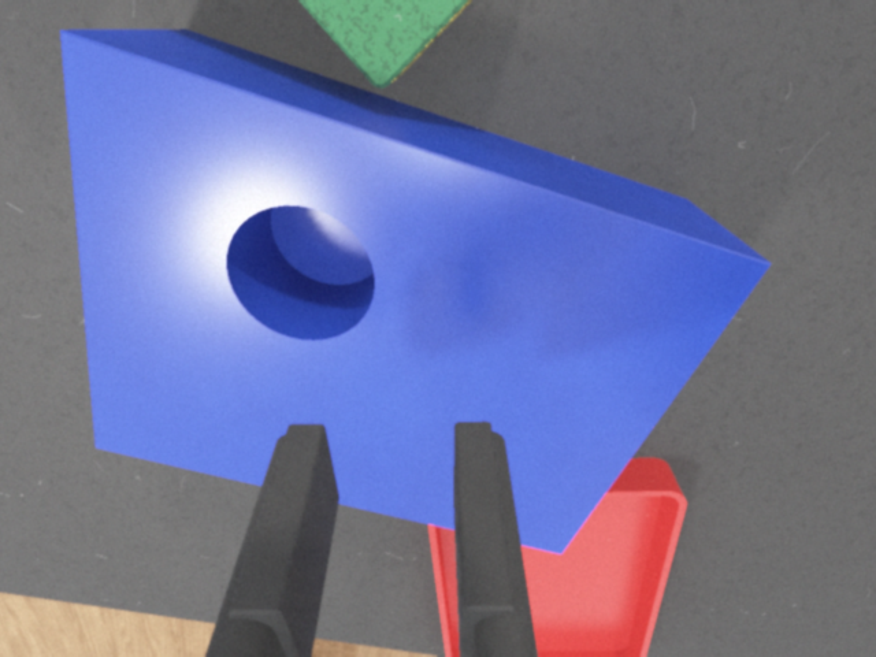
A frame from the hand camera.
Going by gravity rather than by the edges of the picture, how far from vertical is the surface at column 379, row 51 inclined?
90 degrees
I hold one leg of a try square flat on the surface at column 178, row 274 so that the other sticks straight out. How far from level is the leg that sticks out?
90 degrees
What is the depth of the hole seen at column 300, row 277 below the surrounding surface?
3.7 centimetres
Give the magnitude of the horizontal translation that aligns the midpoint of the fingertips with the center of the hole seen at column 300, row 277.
3.8 centimetres
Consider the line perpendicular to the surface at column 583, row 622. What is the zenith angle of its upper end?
0 degrees
